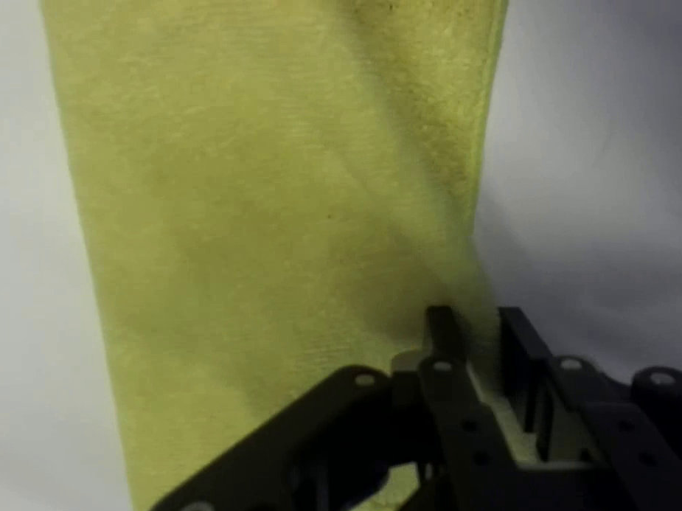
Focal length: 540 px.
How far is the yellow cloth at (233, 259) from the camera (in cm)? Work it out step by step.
True span ≈ 12.3 cm
Endpoints: (91, 259), (475, 259)
Span in pixels = 475 − 91 = 384 px
Distance from the camera = focal length × true span ÷ span in pixels = 540 × 12.3 ÷ 384 = 17.3 cm
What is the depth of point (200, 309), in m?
0.178
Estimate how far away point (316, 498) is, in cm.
10.2
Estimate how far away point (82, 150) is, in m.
0.165
